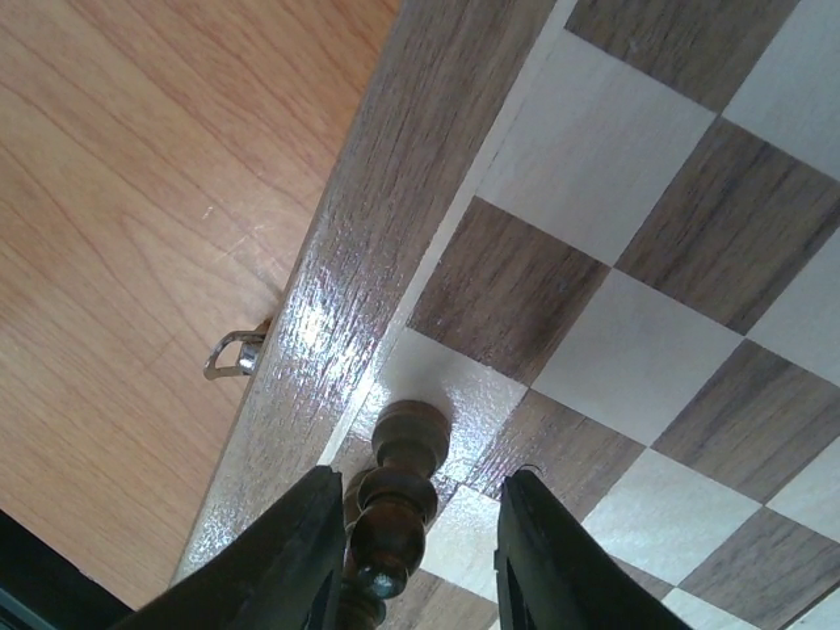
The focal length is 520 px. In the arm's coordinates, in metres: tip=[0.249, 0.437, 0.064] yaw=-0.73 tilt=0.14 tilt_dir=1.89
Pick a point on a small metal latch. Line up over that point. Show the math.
Small metal latch: pixel (252, 340)
Spot straight below the gripper: (426, 496)
Gap right in the image ≈ -0.048 m
Gap up in the image ≈ 0.013 m
Image right, in the arm's axes = (cos(yaw), sin(yaw)) = (cos(-0.73), sin(-0.73)) = (0.745, -0.667)
Image up, in the arm's axes = (-sin(yaw), cos(yaw)) = (0.667, 0.745)
Move = gap right × image right + gap up × image up = -0.048 × (0.745, -0.667) + 0.013 × (0.667, 0.745) = (-0.027, 0.042) m
Goal = tip + move = (0.249, 0.437) + (-0.027, 0.042) = (0.222, 0.479) m
Distance to move = √((-0.027)² + 0.042²) = 0.050 m
Lined up already (within 0.02 m)? 0.050 ≥ 0.02, so no
